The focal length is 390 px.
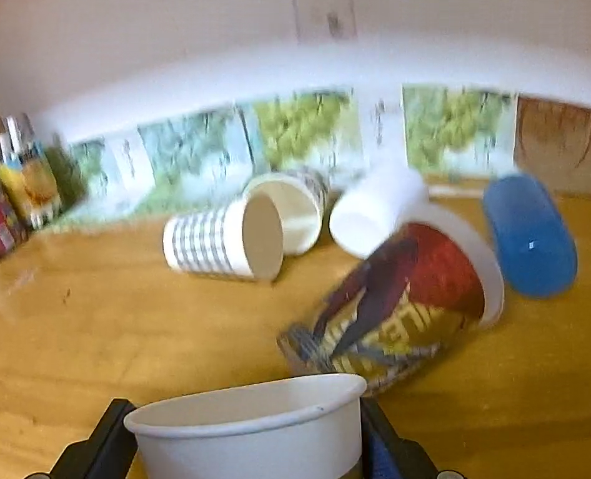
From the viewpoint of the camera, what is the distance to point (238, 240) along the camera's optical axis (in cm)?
27.5

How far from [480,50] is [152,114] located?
1.458 ft

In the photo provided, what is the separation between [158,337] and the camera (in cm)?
27.4

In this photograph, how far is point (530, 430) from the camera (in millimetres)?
171

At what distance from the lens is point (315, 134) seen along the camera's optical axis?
499mm

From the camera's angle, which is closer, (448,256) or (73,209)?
(448,256)

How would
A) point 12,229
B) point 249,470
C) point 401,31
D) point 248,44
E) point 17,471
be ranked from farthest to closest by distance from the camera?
point 12,229
point 248,44
point 401,31
point 17,471
point 249,470

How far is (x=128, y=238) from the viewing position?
42.7cm

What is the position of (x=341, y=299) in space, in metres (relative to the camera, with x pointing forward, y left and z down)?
(0.191, -0.023, 0.030)

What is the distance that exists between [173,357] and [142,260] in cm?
15.4

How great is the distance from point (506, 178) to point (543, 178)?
194mm

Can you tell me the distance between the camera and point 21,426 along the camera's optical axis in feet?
0.673

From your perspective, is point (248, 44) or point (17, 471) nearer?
point (17, 471)

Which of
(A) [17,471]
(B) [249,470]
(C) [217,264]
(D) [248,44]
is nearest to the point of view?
(B) [249,470]

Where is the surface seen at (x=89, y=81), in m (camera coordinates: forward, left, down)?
(0.479, 0.290, -0.249)

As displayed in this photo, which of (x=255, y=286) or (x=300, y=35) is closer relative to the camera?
(x=255, y=286)

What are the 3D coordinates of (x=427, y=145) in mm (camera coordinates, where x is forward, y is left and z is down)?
(483, -176, -129)

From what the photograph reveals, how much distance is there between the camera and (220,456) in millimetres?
67

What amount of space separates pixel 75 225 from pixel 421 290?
1.624 feet

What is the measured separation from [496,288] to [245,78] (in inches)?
15.68

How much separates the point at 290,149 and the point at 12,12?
0.502 meters

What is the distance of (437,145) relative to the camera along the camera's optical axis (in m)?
0.479

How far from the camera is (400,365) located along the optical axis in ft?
0.594
